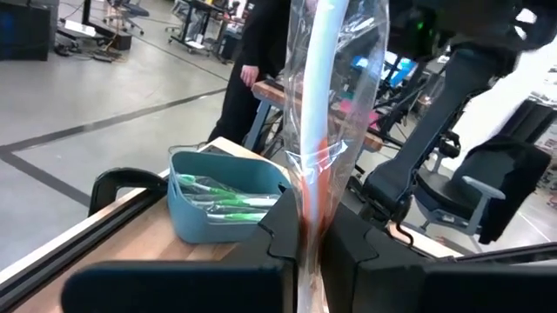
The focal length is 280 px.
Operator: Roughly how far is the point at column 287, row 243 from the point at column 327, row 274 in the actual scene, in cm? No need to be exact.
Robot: approximately 2 centimetres
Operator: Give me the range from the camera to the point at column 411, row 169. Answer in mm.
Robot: approximately 507 millimetres
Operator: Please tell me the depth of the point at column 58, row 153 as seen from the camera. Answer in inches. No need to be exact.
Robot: approximately 68 inches
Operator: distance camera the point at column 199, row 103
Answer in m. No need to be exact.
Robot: approximately 3.39 metres
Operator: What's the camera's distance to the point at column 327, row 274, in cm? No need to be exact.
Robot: approximately 8 centimetres
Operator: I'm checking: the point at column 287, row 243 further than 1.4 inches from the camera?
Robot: yes
